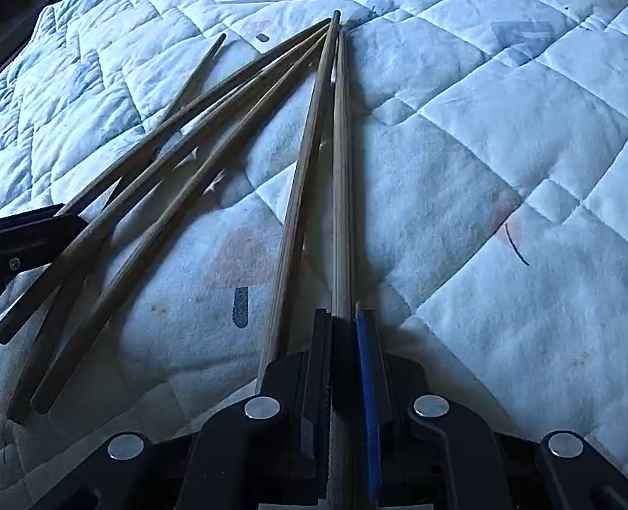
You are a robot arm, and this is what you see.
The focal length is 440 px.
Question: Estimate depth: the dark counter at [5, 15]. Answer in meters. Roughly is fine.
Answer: 0.65

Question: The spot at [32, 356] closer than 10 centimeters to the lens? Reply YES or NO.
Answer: NO

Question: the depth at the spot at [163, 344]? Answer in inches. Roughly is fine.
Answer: 5

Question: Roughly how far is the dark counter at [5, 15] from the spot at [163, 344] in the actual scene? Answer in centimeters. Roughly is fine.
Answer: 96

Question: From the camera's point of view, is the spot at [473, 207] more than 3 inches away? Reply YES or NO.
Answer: YES

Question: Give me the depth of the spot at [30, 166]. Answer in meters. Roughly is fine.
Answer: 0.22

